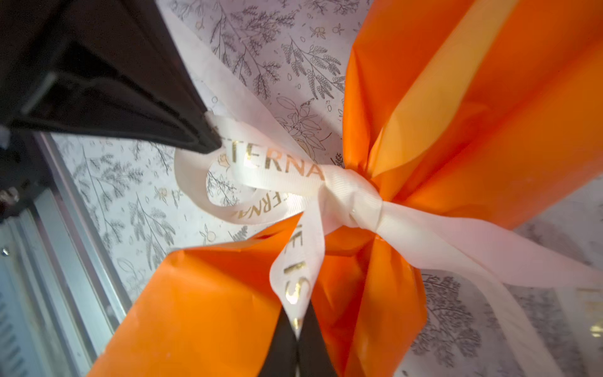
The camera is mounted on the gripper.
<question>am I lined up on the ribbon to within 30 mm
Return a boolean.</question>
<answer>False</answer>
<question>10 mm forward along the gripper axis — would that still leave it short of the ribbon? Return a boolean.</question>
<answer>True</answer>
